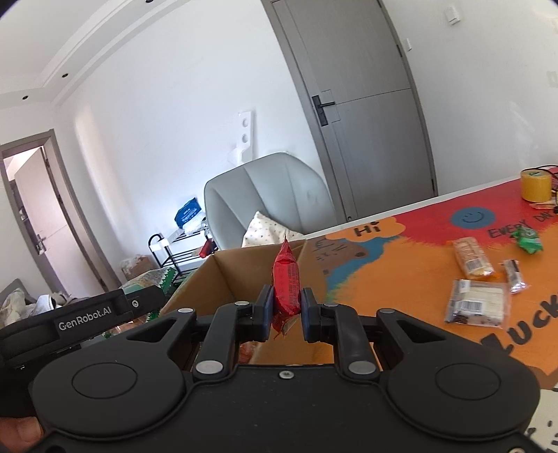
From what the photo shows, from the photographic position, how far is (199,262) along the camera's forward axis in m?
2.180

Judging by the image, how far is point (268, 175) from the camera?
0.967 m

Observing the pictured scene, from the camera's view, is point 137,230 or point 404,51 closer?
point 404,51

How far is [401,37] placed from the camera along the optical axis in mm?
1314

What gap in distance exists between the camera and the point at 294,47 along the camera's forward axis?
1.501m

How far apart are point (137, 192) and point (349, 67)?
204.6cm

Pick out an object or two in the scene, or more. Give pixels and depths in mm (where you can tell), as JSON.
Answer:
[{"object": "slim red packet", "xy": [287, 279], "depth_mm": 129}, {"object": "orange bar", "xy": [473, 258], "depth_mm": 270}, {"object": "colourful bench", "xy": [401, 265], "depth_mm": 359}, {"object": "clear-wrapped packet", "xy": [478, 307]}, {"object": "small dark bar", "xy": [515, 275]}, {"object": "open cardboard box", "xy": [223, 279], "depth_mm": 379}]

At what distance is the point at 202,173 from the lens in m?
1.953

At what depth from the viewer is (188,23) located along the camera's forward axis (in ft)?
4.732

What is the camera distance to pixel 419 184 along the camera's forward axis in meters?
1.810

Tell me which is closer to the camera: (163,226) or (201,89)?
(201,89)

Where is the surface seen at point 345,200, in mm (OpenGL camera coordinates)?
(444, 220, -1928)

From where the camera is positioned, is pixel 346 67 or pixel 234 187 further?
pixel 346 67

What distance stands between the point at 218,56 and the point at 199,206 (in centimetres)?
120.8

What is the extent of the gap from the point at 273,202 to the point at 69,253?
2615 mm

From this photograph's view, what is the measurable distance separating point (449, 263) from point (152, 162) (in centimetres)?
222.5

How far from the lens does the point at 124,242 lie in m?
2.324

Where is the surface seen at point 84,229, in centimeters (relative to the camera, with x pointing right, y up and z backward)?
(-201.5, 0.6, -202.5)
